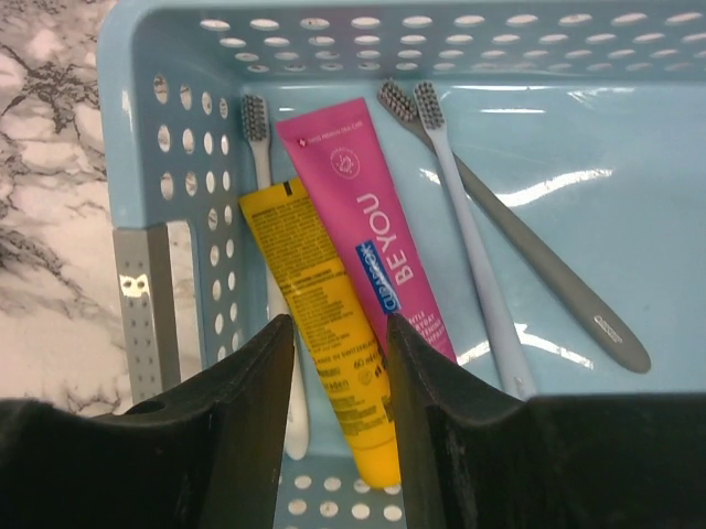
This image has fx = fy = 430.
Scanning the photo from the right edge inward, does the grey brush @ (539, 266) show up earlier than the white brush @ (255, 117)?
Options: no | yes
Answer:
yes
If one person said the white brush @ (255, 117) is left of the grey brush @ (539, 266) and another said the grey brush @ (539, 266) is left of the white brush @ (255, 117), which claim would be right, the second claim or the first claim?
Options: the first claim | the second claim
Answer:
the first claim
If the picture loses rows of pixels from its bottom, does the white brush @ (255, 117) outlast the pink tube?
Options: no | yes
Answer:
yes
